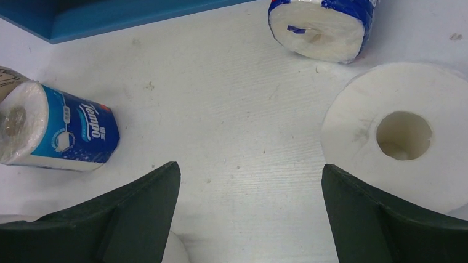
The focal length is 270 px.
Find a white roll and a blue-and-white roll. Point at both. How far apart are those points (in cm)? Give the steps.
White roll: pixel (414, 135), depth ~ 20.6 cm
Blue-and-white roll: pixel (319, 17), depth ~ 24.4 cm
Gap in the image plane ~ 12.6 cm
Depth gap = 24.4 - 20.6 = 3.8 cm
Distance = sqrt(gap in the image plane**2 + depth gap**2) = sqrt(12.6**2 + 3.8**2) = 13.2 cm
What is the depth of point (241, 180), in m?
0.328
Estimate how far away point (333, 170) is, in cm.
13.0
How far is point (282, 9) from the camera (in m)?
0.250
